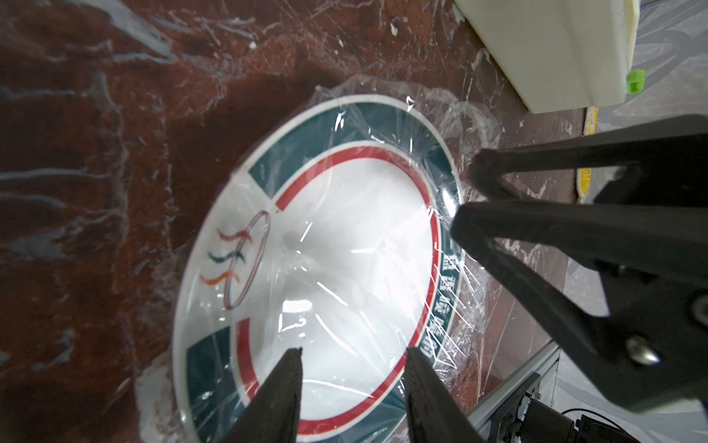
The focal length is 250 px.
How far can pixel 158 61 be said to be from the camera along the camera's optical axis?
0.08 m

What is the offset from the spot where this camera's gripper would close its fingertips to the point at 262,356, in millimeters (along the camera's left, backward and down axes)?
(38, -10, 4)

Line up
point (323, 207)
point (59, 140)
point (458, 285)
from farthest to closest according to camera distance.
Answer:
point (458, 285) > point (323, 207) > point (59, 140)

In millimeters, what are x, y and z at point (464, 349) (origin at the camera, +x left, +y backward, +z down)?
(-113, -251, 122)

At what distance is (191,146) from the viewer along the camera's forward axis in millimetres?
88

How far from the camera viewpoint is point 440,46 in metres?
0.17

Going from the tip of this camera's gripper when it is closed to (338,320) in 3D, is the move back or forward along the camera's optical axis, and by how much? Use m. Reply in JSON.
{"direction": "forward", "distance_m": 0.038}

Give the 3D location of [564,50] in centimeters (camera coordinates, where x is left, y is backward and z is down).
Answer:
(-16.2, -19.0, -12.2)

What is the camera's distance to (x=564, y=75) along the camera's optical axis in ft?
0.71

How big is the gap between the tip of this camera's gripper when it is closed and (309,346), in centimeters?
3.6

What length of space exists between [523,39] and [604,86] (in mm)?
98

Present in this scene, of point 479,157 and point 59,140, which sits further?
point 479,157

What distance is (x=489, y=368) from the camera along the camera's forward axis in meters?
0.31

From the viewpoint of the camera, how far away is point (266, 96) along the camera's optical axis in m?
0.10

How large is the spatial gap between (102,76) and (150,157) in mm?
23

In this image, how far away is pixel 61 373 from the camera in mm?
74

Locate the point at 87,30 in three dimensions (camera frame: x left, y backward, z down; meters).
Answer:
(0.074, -0.069, -0.050)

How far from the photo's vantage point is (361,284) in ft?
0.46

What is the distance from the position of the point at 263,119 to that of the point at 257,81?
1.3 centimetres

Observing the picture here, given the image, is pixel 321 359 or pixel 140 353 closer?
pixel 140 353

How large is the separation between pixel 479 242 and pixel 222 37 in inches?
4.69

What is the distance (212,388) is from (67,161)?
8.0 centimetres

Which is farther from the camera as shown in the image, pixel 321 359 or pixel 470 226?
pixel 321 359

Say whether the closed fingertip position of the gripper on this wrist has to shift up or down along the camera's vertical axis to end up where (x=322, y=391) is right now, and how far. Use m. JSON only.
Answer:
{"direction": "down", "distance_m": 0.034}

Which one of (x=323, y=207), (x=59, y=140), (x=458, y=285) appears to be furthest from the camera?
(x=458, y=285)

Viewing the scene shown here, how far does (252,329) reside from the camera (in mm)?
99
